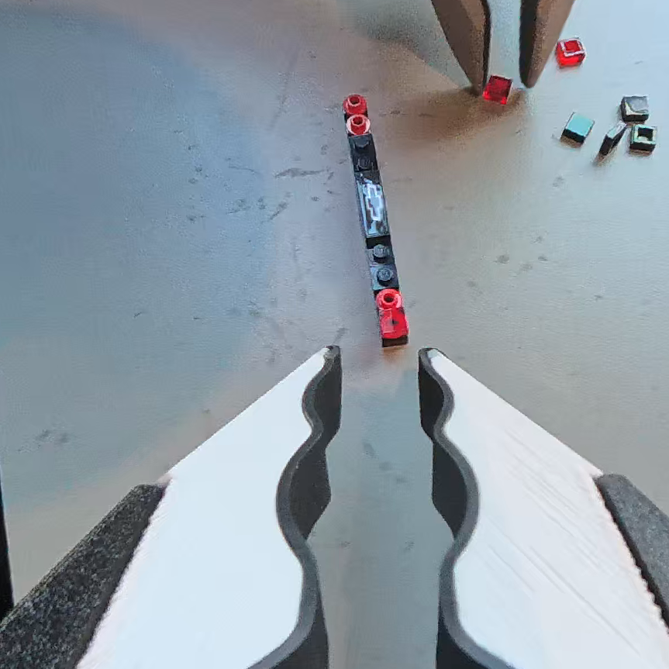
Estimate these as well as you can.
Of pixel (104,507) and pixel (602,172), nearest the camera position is pixel (104,507).
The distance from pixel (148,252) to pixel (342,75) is 0.092 m.
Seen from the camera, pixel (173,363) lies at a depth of 0.196 m.
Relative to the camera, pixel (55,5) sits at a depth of 0.257 m.
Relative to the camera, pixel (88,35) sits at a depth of 0.250 m.
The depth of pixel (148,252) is 0.212 m.
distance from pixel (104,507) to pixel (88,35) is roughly 0.171 m
